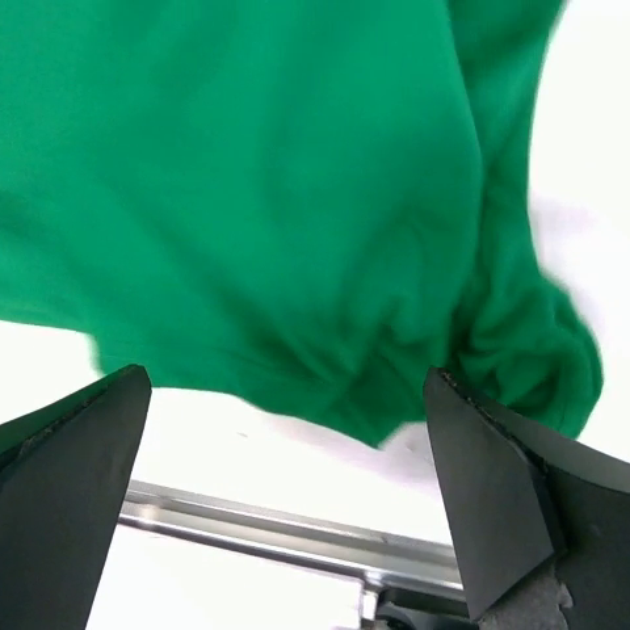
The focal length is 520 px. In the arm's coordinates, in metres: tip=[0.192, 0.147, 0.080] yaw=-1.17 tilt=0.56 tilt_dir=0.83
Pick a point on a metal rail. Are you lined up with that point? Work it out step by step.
Metal rail: pixel (281, 532)
Where the gripper would land: (327, 315)
Offset right in the picture ≈ -0.025 m
Offset up in the picture ≈ -0.129 m
Picture right, in the arm's axes = (cos(yaw), sin(yaw)) = (cos(-1.17), sin(-1.17)) = (0.390, -0.921)
Picture up, in the arm's axes = (-sin(yaw), cos(yaw)) = (0.921, 0.390)
Move = offset right * picture right + offset up * picture up = -0.025 * (0.390, -0.921) + (-0.129) * (0.921, 0.390) = (-0.129, -0.027) m
Target = tip + move = (0.192, 0.147) + (-0.129, -0.027) = (0.063, 0.120) m
Length of the move = sqrt((-0.129)^2 + (-0.027)^2) = 0.132 m
Lined up (within 0.02 m)? 0.132 >= 0.02, so no
